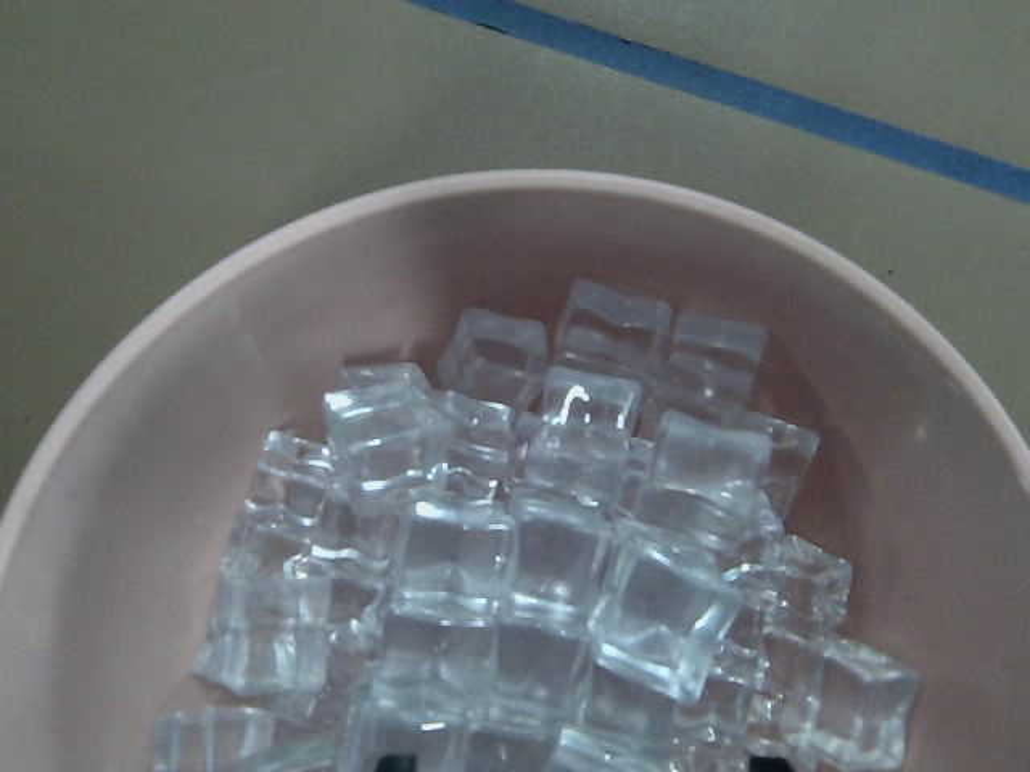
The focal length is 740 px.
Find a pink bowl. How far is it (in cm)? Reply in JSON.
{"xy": [918, 491], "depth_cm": 15.6}
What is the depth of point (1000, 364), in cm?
23.2
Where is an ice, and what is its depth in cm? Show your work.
Pixel: (494, 357)
Opposite edges: (485, 399), (502, 315)
Size in the image = √((502 - 485)² + (399 - 315)²) = 86 px
Actual size ≈ 2.1 cm
Depth = focal length × actual size / size in the image = 740 × 2.1 / 86 = 18.1 cm
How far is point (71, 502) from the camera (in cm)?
13.6
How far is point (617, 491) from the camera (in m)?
0.168
